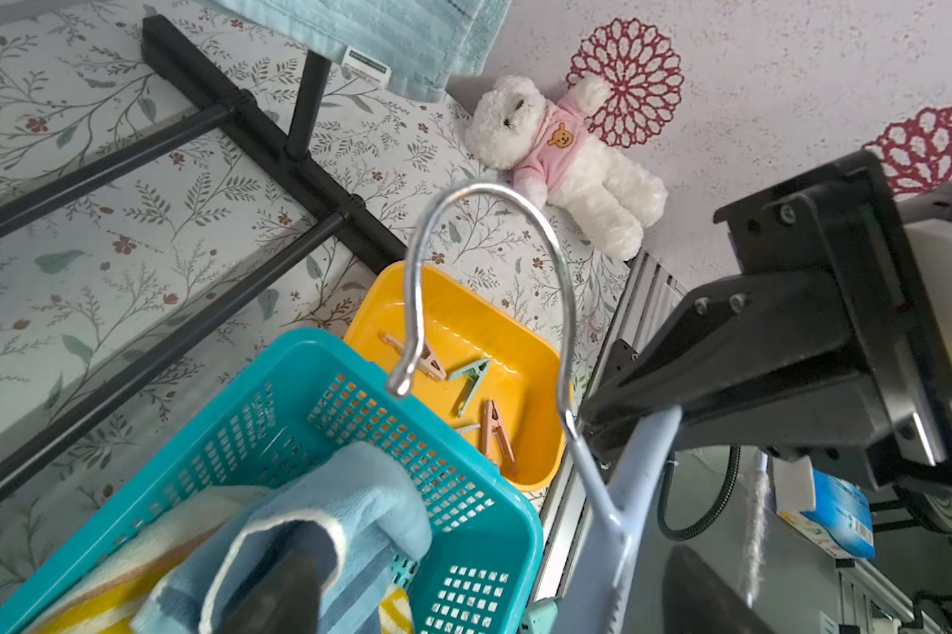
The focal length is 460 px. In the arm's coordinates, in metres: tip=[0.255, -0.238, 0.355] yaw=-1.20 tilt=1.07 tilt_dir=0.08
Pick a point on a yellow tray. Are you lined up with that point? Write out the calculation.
Yellow tray: pixel (468, 329)
Spot straight below the gripper: (288, 590)
Error right in the image ≈ 0.138 m
Error up in the image ≈ 0.245 m
Image right, in the arm's axes = (cos(yaw), sin(yaw)) = (cos(-1.20), sin(-1.20)) = (0.362, -0.932)
Image up, in the arm's axes = (-sin(yaw), cos(yaw)) = (0.932, 0.362)
Move = error right · image right + error up · image up = 0.138 · (0.362, -0.932) + 0.245 · (0.932, 0.362) = (0.278, -0.040) m
New position = tip + move = (0.255, -0.238) + (0.278, -0.040) = (0.533, -0.278) m
Length of the move = √(0.278² + (-0.040)²) = 0.281 m
Lined up (within 0.02 m)? 0.281 ≥ 0.02, so no
